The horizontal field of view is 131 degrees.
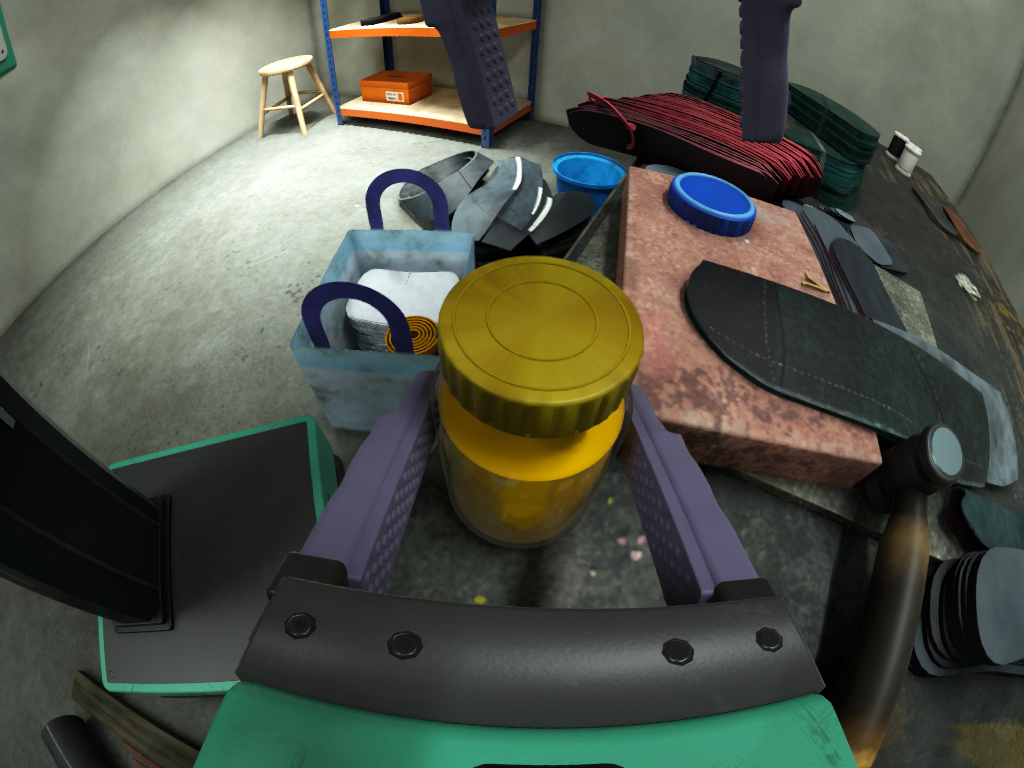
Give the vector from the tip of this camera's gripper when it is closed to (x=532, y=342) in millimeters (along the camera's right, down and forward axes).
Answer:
(-1, -15, -61)

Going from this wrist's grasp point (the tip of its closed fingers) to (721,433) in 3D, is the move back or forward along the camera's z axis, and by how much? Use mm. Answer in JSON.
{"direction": "forward", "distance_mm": 23}

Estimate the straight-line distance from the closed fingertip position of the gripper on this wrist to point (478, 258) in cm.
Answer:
104.4

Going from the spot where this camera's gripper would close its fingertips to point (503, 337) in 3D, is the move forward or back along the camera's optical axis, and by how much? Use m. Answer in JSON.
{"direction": "back", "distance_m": 0.060}

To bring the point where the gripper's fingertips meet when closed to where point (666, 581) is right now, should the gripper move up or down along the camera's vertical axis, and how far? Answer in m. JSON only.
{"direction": "down", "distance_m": 0.040}

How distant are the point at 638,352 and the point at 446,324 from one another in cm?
4.8

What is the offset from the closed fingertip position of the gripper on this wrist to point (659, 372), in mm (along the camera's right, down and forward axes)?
(65, -11, 40)

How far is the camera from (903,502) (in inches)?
6.42

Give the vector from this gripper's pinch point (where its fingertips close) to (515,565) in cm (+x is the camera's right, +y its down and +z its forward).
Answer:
(-0.5, 7.8, 2.6)

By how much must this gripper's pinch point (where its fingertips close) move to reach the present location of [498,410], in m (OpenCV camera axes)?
(-0.009, 0.001, -0.067)

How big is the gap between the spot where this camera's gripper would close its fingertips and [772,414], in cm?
12.6

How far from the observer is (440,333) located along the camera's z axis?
10.8 centimetres

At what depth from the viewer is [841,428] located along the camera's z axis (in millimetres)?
191

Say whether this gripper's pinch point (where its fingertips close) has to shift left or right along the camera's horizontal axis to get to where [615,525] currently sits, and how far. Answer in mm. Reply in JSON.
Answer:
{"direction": "right", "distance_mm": 44}

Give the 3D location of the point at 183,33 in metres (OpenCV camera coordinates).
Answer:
(-1.593, -1.700, 1.269)

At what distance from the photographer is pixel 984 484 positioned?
0.194 metres

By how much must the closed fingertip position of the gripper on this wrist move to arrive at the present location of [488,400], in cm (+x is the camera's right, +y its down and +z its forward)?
(-1.2, -0.1, -6.6)

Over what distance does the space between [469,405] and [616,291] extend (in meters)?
0.051

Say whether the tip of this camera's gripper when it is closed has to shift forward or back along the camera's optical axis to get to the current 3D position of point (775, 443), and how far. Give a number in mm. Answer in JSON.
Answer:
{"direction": "forward", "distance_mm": 19}

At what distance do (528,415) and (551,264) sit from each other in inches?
1.91
